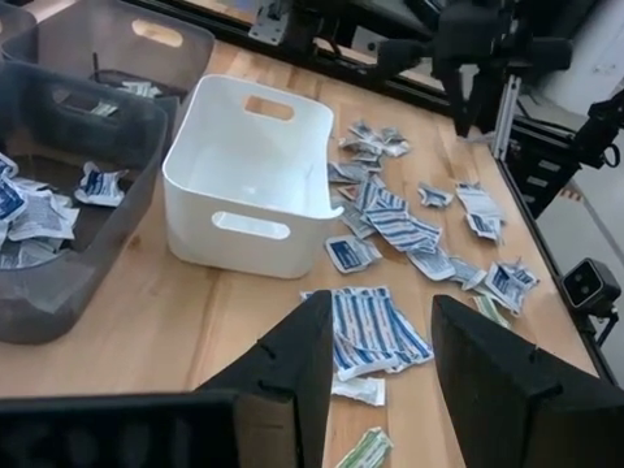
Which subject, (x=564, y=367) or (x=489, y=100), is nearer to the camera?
(x=564, y=367)

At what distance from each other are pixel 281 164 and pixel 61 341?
9.83 inches

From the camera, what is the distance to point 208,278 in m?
0.33

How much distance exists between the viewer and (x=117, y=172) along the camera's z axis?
37.4cm

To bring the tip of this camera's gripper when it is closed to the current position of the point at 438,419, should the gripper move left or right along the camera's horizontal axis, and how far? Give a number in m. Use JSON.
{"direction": "right", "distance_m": 0.072}

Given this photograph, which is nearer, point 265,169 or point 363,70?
point 265,169

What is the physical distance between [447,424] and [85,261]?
0.894ft

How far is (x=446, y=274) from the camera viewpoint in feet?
1.27

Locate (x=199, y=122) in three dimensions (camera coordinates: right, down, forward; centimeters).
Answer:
(-11.1, -11.1, 43.3)

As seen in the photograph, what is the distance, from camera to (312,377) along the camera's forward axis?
0.240 feet

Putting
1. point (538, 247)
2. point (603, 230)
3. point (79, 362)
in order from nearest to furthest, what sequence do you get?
1. point (79, 362)
2. point (538, 247)
3. point (603, 230)

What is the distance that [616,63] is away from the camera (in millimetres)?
2937

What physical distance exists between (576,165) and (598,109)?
0.11 meters

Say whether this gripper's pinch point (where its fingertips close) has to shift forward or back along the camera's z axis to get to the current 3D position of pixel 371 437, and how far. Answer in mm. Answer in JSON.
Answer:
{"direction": "forward", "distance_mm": 167}

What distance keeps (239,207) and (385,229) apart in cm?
16.9

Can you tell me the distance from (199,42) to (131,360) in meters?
0.38

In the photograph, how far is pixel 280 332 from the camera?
8.2 cm

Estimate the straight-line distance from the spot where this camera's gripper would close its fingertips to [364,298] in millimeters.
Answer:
242

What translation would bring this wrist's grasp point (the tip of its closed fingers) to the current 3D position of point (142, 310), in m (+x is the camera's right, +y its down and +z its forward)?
(-0.137, 0.033, 0.193)

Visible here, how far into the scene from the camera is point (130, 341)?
0.934 ft

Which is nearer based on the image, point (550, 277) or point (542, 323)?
point (542, 323)

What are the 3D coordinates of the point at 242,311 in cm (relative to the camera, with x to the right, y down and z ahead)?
(-5.1, 5.8, 31.9)

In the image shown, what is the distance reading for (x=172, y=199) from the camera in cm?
29.4

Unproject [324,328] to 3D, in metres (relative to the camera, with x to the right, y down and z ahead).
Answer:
(0.003, 0.019, 0.085)

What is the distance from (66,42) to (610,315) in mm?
629

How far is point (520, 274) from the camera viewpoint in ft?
1.34

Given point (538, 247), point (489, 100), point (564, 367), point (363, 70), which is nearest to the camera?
point (564, 367)
